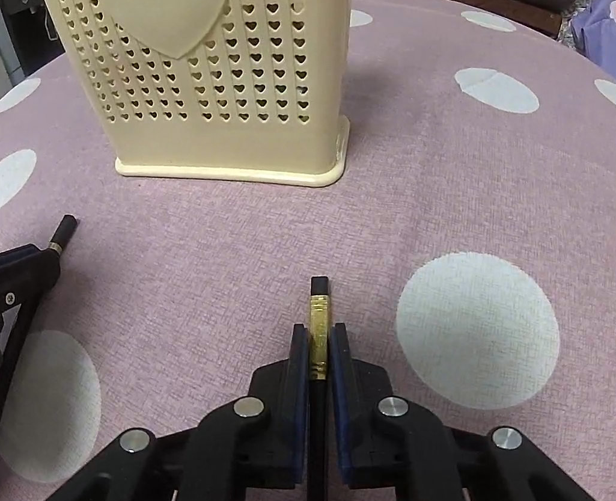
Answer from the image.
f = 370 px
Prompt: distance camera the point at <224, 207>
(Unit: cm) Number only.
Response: 17

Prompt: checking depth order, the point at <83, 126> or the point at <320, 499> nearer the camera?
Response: point at <320, 499>

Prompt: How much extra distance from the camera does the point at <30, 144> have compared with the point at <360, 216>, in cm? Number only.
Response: 6

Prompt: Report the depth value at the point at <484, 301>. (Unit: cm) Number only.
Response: 14

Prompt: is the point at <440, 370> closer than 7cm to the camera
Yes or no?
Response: no

